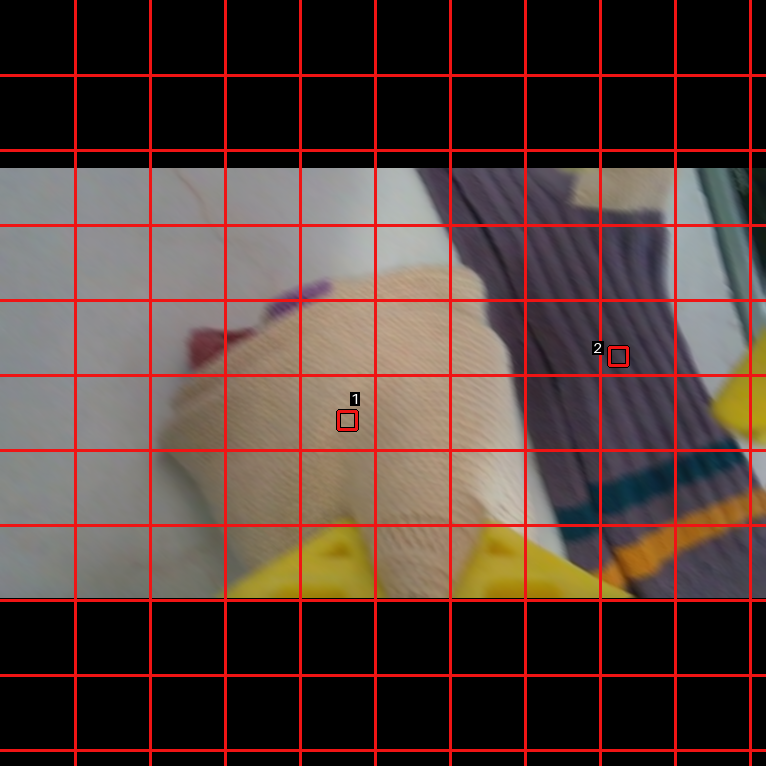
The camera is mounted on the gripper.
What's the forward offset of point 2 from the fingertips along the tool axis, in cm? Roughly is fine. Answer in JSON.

{"estimate_cm": 10}

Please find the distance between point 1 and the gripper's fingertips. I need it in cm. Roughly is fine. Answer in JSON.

{"estimate_cm": 3}

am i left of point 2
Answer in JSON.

{"estimate": true}

